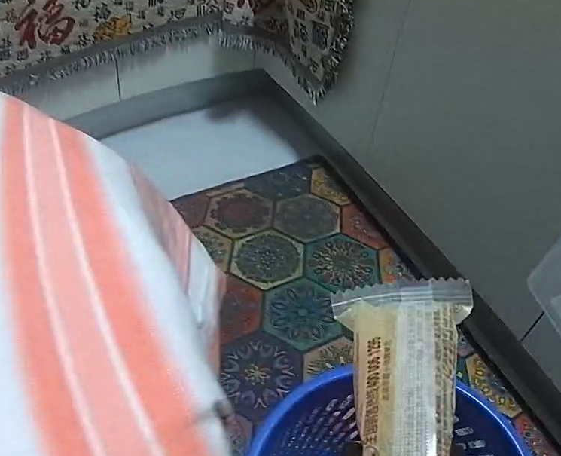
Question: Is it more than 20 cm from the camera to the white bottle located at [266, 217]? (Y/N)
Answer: no white bottle in view

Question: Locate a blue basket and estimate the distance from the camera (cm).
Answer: [507, 454], 32.2 cm

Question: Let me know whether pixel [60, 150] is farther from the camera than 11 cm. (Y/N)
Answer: Y

